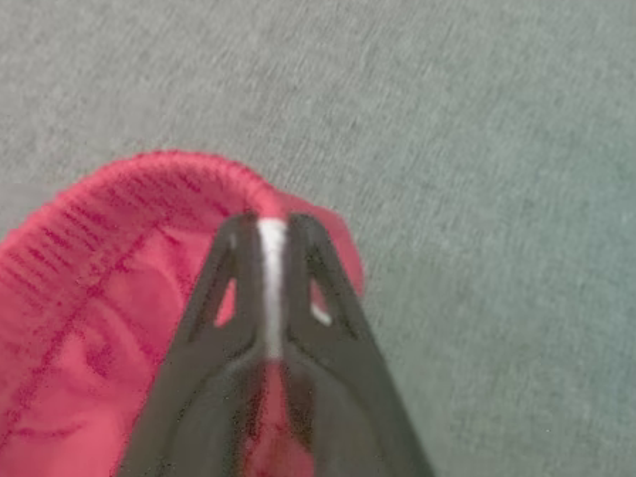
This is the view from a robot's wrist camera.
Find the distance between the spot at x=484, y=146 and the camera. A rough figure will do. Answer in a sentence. The camera is 194 mm from the spot at x=484, y=146.
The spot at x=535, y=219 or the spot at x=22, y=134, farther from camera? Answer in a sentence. It would be the spot at x=535, y=219.
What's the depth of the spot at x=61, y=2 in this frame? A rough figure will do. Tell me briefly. Depth: 181 mm.
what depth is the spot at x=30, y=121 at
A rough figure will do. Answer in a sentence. That's 164 mm.
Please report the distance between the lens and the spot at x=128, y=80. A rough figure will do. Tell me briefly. Close to 174 mm.
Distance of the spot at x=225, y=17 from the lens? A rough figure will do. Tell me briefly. About 189 mm.
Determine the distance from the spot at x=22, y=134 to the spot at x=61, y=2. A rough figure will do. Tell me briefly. Roughly 44 mm in a straight line.
